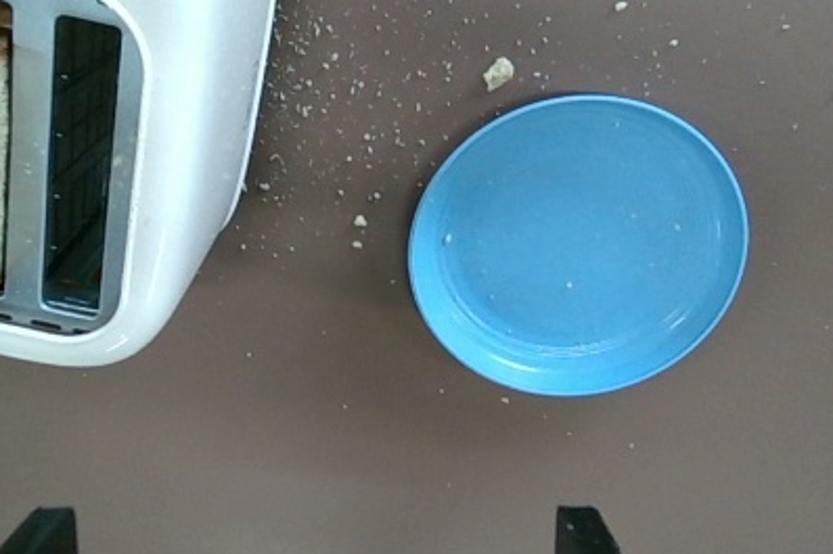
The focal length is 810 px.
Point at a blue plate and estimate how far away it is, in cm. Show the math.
Location: (580, 235)
Edge pixels: (411, 245), (748, 245)
Apparent span = 748 − 411 = 337 px
True span ≈ 19.8 cm
Distance = focal length × true span / apparent span = 810 × 19.8 / 337 = 47.6 cm
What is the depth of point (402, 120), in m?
0.474
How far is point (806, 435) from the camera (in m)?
0.553
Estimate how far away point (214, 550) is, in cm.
62.2
